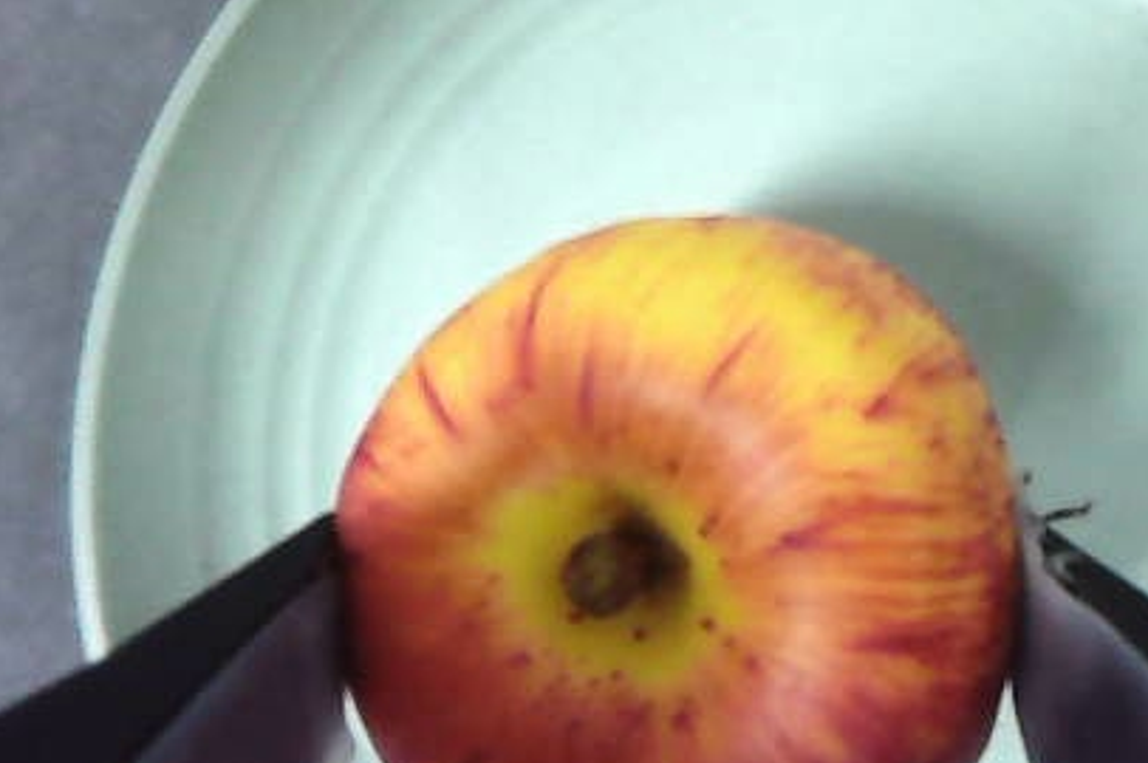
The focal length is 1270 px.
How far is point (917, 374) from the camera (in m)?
0.105
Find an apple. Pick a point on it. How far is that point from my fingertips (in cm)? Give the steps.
Where the fingertips would meet: at (683, 549), depth ≈ 13.4 cm
Apple: at (677, 512), depth ≈ 10.5 cm
Ahead = object depth − fingertip depth = 10.5 − 13.4 = -2.9 cm
Right of the fingertips ≈ 0.0 cm
Down from the fingertips ≈ -0.9 cm
Distance = √(ahead² + right² + down²) = √((-2.9)² + 0.0² + (-0.9)²) = 3.0 cm
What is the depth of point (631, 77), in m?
0.183
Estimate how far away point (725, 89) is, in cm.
18.1
